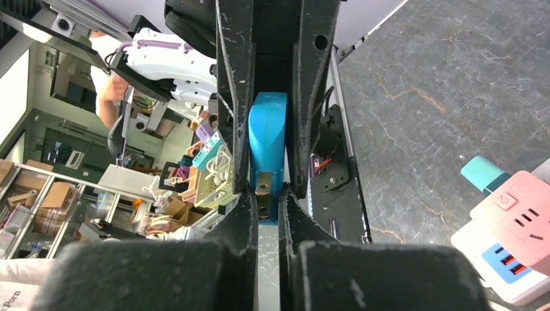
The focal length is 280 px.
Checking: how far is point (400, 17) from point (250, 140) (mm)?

approx. 587 millimeters

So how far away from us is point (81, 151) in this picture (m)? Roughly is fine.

approx. 4.11 meters

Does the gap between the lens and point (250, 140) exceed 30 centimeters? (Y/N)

N

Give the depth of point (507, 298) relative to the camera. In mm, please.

approx. 261 millimeters

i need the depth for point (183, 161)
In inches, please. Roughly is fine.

approx. 67 inches

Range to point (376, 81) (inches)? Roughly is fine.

approx. 22 inches

